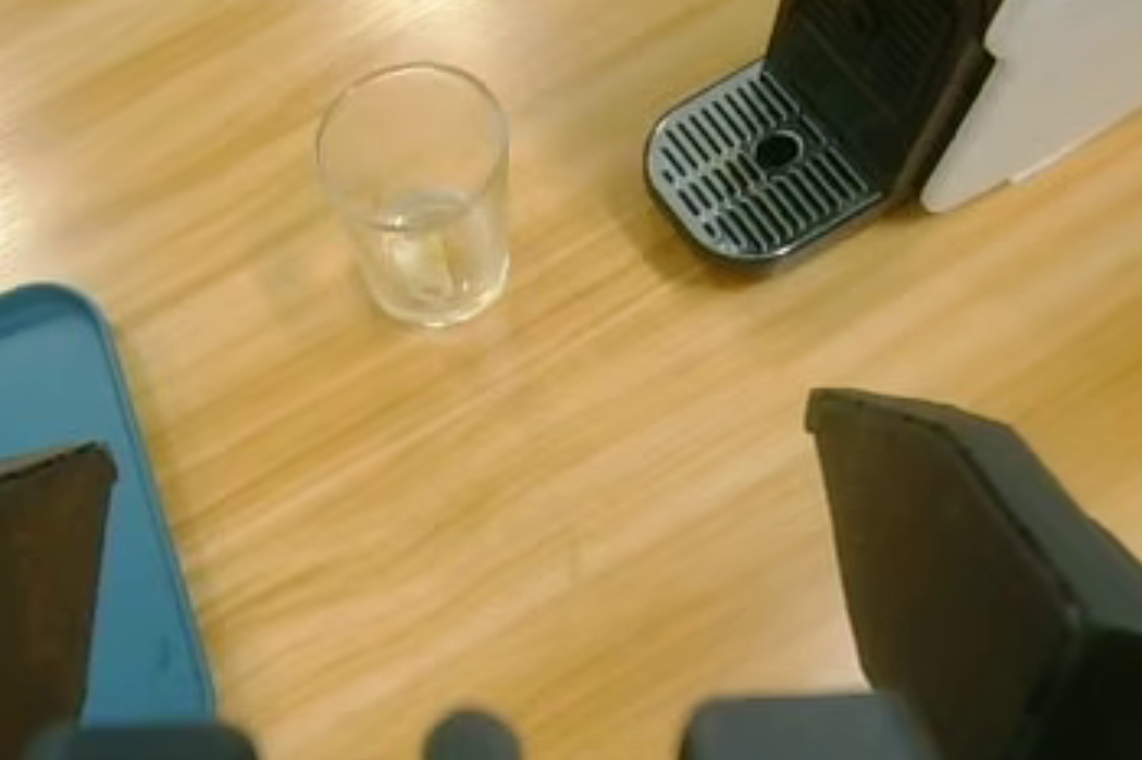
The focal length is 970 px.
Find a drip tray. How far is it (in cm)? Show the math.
Pixel: (748, 177)
Edges: (682, 101), (810, 244)
Apparent size = √((810 - 682)² + (244 - 101)²) = 192 px
Actual size ≈ 8.3 cm
Depth = focal length × actual size / apparent size = 970 × 8.3 / 192 = 41.9 cm
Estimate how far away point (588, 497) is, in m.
0.40
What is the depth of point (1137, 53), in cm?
36.2
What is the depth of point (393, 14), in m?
0.47
